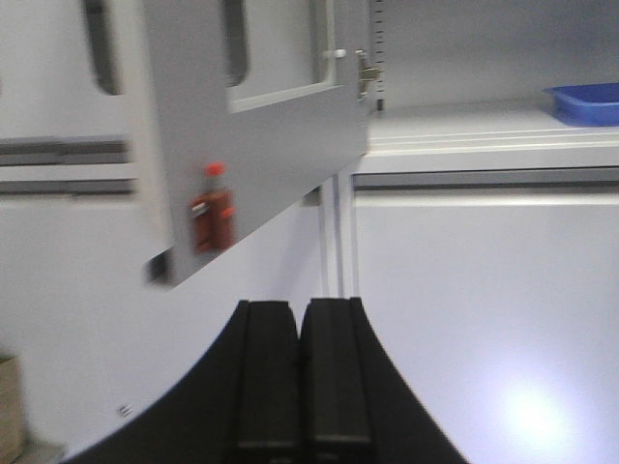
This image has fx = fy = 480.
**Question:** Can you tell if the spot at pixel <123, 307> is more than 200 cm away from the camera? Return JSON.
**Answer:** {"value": false}

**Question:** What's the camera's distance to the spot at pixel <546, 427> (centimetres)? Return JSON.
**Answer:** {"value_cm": 71.9}

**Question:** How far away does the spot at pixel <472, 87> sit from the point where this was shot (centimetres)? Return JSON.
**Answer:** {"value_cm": 103.2}

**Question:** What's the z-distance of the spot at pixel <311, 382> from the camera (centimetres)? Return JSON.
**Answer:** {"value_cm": 8.4}

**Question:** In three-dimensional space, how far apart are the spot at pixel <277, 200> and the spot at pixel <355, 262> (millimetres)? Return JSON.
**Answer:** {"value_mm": 323}

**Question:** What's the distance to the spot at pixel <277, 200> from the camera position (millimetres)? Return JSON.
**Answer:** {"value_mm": 420}

